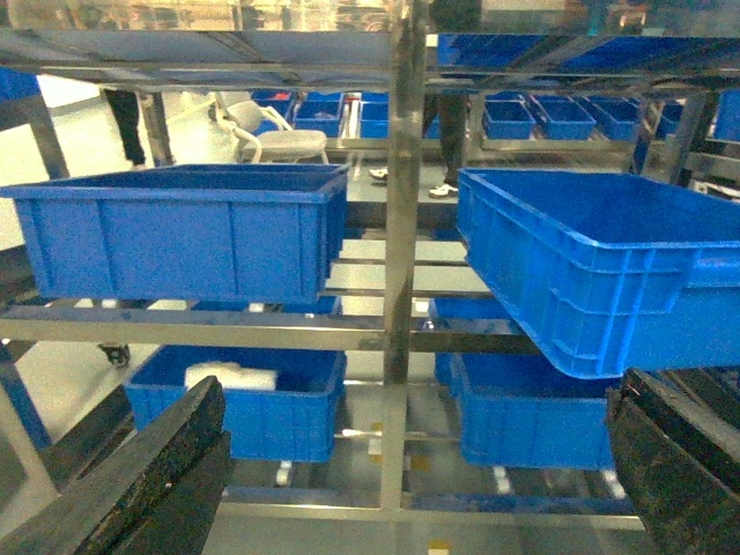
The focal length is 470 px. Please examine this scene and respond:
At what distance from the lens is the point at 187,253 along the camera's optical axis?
2.280 feet

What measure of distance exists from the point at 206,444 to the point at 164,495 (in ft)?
0.045

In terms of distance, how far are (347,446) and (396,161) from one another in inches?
37.61

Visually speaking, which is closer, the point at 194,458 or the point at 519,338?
the point at 194,458

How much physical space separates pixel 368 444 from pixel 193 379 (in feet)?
1.917

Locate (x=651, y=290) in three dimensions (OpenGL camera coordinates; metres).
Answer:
(0.288, -0.003, -0.496)

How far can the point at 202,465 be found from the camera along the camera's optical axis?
9.1 cm

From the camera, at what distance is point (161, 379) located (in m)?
1.020

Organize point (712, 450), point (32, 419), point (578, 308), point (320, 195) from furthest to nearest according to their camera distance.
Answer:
point (32, 419)
point (320, 195)
point (578, 308)
point (712, 450)

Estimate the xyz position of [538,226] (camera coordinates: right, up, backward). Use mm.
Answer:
(199, 78, -590)

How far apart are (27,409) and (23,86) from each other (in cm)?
78.0

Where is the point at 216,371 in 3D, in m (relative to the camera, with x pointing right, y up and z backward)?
(-0.320, -0.165, -0.917)

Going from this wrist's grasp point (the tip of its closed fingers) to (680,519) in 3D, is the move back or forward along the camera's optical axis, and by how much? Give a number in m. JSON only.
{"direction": "back", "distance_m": 0.021}

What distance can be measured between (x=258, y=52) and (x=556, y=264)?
489 mm

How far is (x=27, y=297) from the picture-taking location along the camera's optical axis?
0.743 meters

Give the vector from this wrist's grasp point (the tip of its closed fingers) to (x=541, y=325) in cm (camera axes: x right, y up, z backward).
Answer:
(19.2, -2.4, -48.3)

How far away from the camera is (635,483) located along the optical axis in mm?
94

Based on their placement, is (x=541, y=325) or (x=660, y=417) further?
(x=541, y=325)

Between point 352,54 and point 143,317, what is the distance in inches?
19.18

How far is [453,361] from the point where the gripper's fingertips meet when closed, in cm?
101.3

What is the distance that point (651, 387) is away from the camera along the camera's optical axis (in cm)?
8.8

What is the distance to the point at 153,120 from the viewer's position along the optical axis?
1.204 meters

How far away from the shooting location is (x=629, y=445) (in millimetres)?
94

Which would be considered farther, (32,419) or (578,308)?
(32,419)

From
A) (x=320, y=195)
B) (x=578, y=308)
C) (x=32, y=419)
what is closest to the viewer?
(x=578, y=308)

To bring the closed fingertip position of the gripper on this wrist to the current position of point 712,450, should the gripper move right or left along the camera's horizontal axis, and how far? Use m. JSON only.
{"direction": "right", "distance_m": 0.045}

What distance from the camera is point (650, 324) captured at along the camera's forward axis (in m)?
0.510
